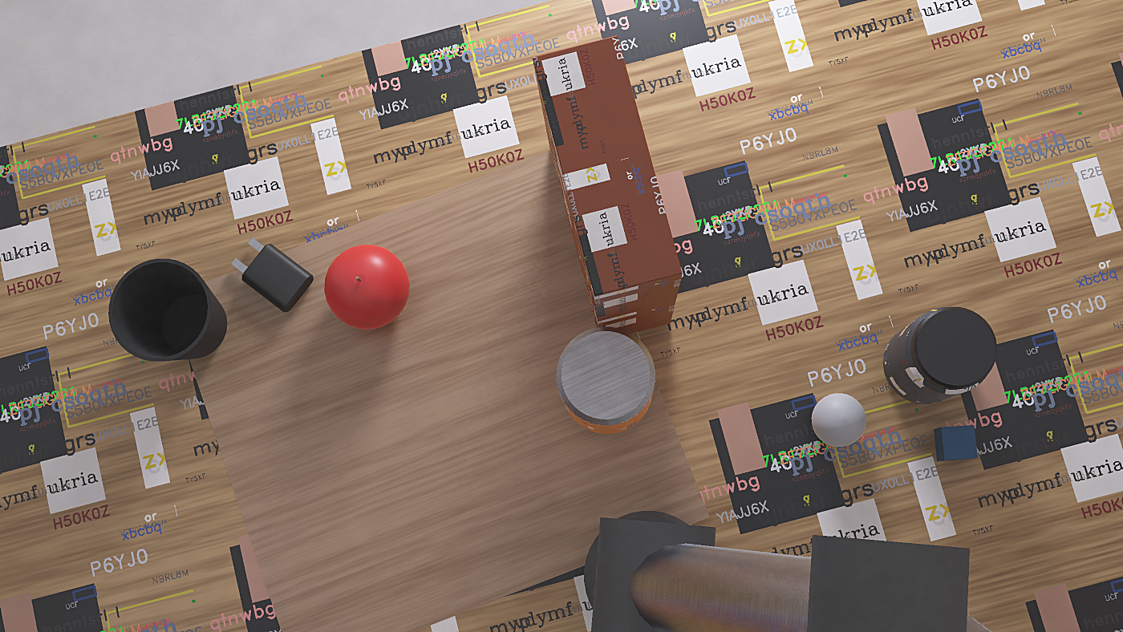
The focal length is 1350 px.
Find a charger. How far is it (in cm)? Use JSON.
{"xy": [275, 276], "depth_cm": 111.9}
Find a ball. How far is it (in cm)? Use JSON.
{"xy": [838, 419], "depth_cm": 105.5}
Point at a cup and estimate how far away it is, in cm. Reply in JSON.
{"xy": [166, 313], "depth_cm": 113.1}
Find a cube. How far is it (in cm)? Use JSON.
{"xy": [955, 443], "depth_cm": 106.4}
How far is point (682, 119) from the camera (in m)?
1.141
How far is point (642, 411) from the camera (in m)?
1.026
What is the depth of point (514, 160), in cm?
114.2
